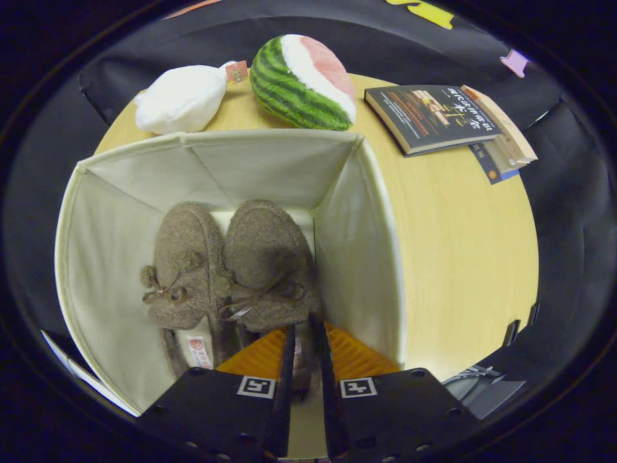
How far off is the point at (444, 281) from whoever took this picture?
25.7 cm
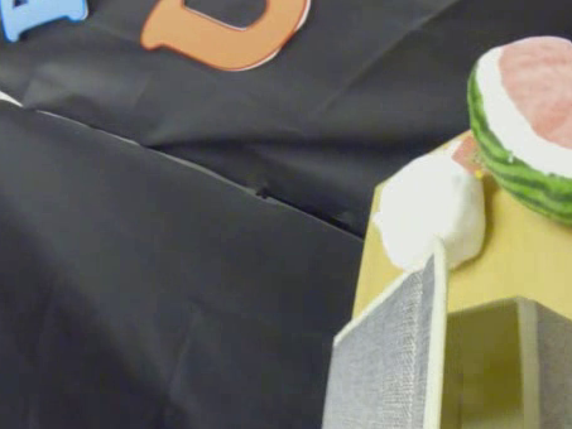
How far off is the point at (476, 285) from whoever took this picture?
42.8 cm
